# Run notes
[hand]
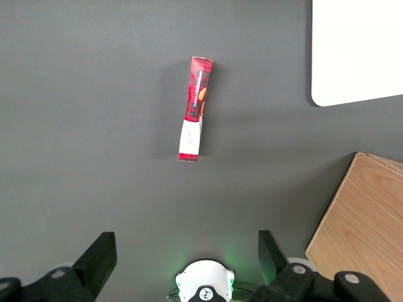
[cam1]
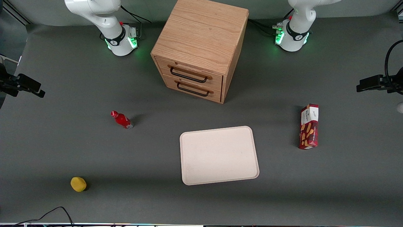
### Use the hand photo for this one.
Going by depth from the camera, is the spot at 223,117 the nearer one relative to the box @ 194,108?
nope

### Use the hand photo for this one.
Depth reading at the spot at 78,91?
about 0.540 m

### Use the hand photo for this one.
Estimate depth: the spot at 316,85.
about 0.563 m

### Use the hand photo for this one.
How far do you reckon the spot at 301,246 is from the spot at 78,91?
about 0.745 m

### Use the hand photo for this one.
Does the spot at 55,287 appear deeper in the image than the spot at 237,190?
nope

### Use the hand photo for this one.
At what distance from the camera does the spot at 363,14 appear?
about 0.513 m

